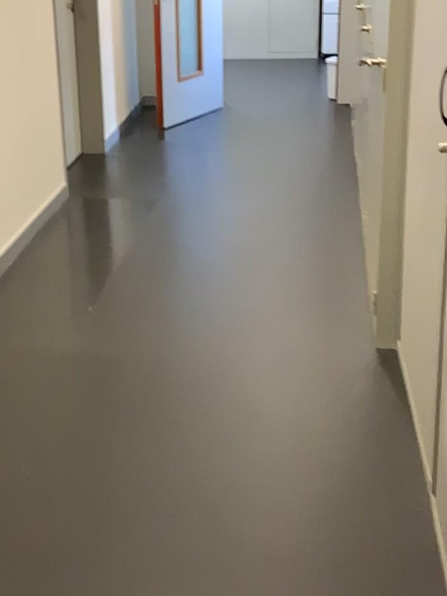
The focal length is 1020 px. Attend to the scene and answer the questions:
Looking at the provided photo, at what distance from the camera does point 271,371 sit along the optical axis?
3524 mm

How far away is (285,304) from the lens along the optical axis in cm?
408

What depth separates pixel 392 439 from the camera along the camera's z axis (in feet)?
10.1

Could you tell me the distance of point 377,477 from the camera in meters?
2.87

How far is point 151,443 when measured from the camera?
3071 millimetres

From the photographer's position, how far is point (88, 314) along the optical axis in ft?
13.1

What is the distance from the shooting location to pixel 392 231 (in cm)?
372

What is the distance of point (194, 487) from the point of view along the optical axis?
284 cm

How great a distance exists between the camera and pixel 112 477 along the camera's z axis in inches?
114
